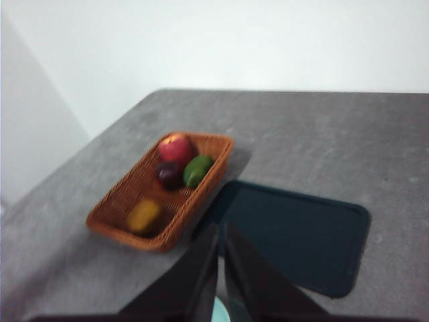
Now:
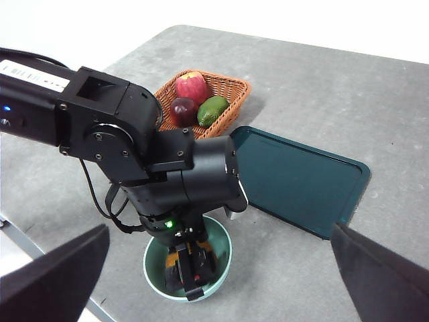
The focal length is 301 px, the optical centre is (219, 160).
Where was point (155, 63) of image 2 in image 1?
[140, 129]
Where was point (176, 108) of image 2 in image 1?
[161, 173]
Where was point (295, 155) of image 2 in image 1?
[288, 205]
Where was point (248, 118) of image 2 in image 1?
[236, 171]
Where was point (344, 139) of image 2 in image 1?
[336, 181]
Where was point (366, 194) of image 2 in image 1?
[370, 239]
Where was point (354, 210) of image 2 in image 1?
[360, 260]
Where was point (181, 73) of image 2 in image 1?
[164, 137]
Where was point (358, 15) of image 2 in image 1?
[327, 58]
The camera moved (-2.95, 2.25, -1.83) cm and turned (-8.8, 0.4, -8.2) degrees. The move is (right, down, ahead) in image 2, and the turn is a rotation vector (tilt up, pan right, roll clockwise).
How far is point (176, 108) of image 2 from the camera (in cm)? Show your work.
Same point in image 1: (161, 173)
Lens distortion: small
Without the rotation = (161, 173) rotated by (8.8, -0.4, 8.2) degrees = (160, 118)
Shift in x = 160 - 176 = -16 px
Pixels from centre = 160 - 219 = -59 px
Depth = (focal length · move right - pixels from centre · move ahead) / shift = (301 · (-2.95) - (-59) · (-1.83)) / (-16) = (-887.95 - 107.97) / (-16) = -995.92 / (-16) = 62.2 cm
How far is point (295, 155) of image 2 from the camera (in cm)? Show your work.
Same point in image 1: (288, 205)
Lens distortion: small
Without the rotation = (288, 205) rotated by (8.8, -0.4, 8.2) degrees = (281, 168)
Shift in x = 281 - 295 = -14 px
Pixels from centre = 281 - 219 = 62 px
Depth = (focal length · move right - pixels from centre · move ahead) / shift = (301 · (-2.95) - 62 · (-1.83)) / (-14) = (-887.95 - (-113.46)) / (-14) = -774.49 / (-14) = 55.3 cm
